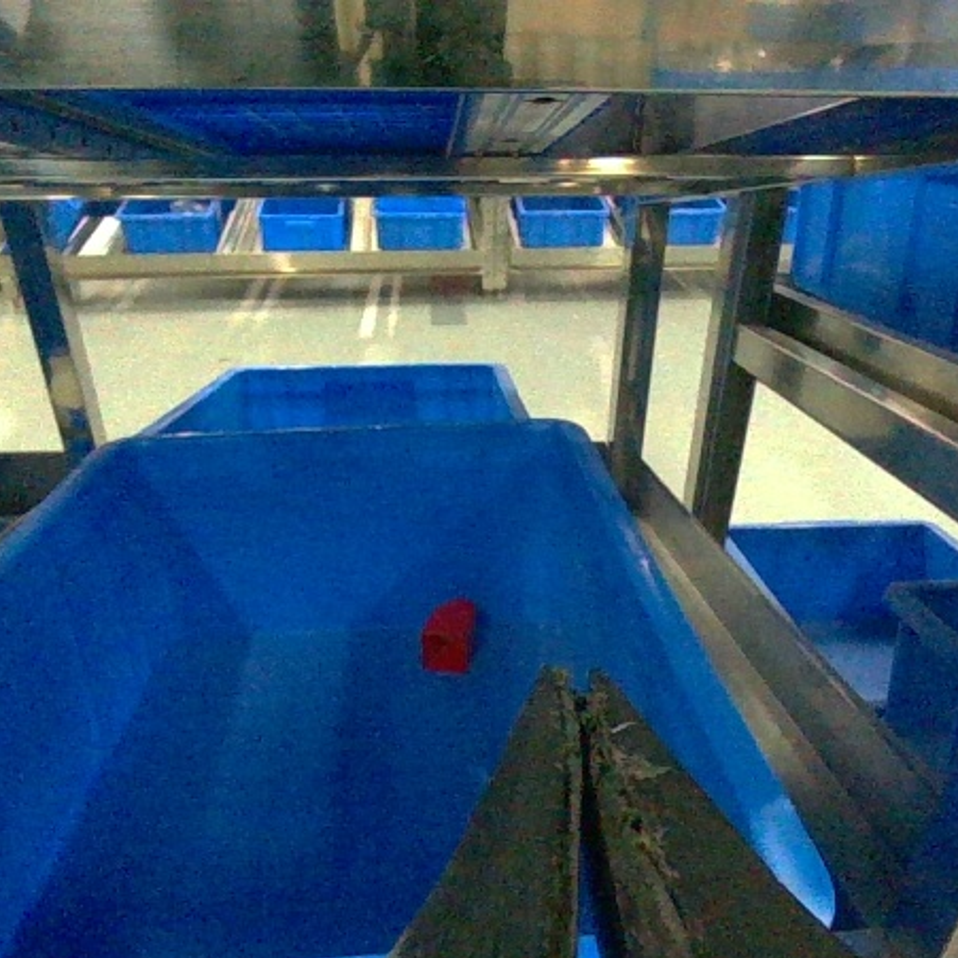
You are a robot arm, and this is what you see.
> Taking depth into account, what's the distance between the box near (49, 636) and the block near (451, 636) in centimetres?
25.7 cm
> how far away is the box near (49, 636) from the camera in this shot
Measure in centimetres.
46.0 cm
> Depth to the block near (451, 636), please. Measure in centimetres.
60.6 cm
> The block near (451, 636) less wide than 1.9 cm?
No
